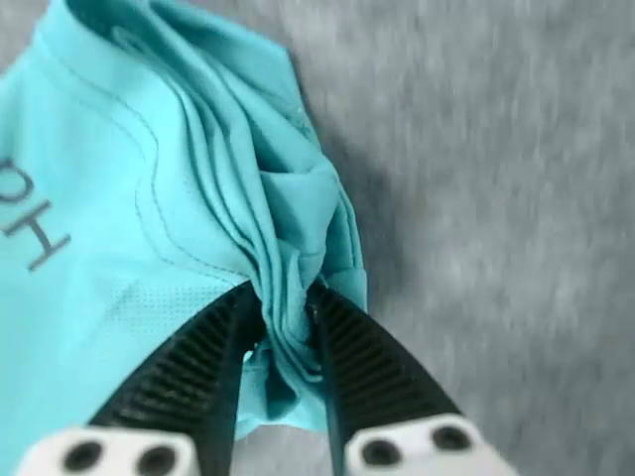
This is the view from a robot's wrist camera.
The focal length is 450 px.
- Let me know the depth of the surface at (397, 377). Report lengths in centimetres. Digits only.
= 9.4
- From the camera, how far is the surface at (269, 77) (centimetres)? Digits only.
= 14.6
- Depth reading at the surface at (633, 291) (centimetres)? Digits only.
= 15.1
